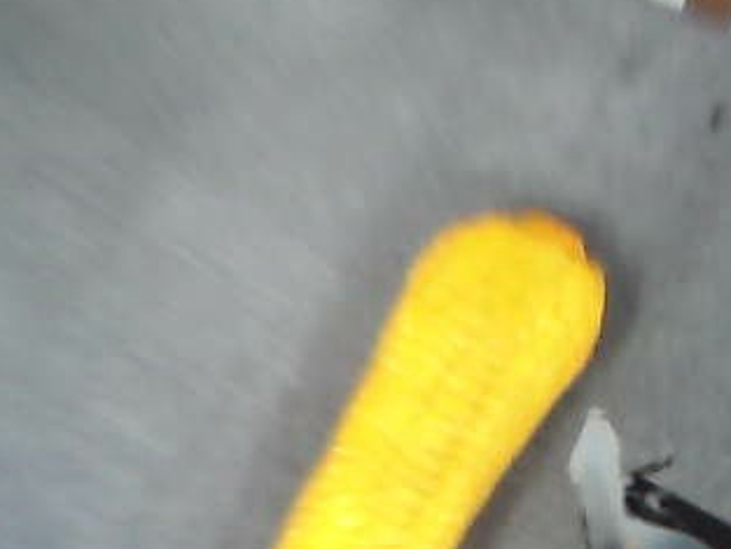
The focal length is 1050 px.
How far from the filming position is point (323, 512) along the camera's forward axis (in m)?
0.238

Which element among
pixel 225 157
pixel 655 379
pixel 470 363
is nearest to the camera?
pixel 470 363

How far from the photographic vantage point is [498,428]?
0.779 ft

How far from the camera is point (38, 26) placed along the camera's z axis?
29.2cm

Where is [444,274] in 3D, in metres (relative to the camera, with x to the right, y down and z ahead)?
(0.018, 0.000, 0.246)

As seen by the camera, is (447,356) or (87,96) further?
(87,96)

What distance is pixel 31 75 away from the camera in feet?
0.948

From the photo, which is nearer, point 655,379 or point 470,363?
point 470,363

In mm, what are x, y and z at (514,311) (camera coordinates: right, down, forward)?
(32, 8, 237)

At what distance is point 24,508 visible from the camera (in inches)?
10.43

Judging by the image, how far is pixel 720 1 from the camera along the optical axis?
20.3 centimetres

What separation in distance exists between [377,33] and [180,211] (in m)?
0.070

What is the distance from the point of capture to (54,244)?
27.8 centimetres

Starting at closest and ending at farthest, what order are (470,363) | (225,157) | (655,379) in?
1. (470,363)
2. (655,379)
3. (225,157)

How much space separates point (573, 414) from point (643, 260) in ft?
0.134

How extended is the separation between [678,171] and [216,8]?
0.418 ft

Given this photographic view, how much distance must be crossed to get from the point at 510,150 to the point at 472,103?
16mm

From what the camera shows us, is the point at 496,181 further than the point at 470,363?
Yes

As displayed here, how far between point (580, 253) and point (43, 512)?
0.148m

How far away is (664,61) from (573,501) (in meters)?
0.110

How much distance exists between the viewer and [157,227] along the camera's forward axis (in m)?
0.276

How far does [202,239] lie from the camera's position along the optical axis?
27.5 cm

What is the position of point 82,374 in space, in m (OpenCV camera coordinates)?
(-0.074, 0.027, 0.271)
